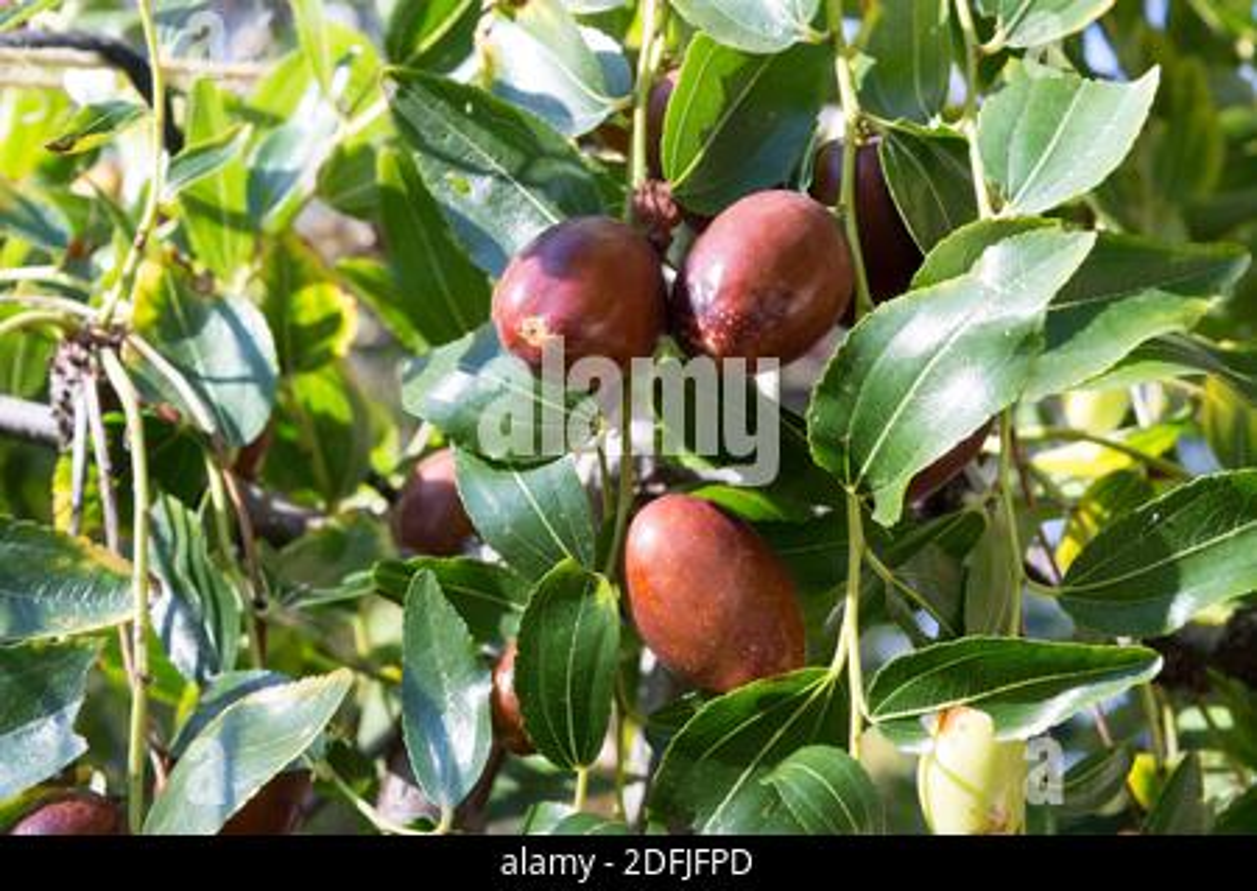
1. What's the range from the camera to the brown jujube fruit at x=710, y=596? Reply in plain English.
I'd estimate 460 millimetres.
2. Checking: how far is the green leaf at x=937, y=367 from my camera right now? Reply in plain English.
446 millimetres or so.
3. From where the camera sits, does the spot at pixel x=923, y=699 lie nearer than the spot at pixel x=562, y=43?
Yes
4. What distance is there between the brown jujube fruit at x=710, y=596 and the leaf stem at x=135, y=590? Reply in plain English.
93 millimetres
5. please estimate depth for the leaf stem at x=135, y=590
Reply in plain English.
Depth: 492 millimetres.
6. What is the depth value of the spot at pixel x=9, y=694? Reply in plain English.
Estimated at 479 millimetres.
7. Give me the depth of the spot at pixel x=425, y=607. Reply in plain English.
That's 478 millimetres.
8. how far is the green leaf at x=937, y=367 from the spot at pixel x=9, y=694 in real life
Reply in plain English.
~148 millimetres
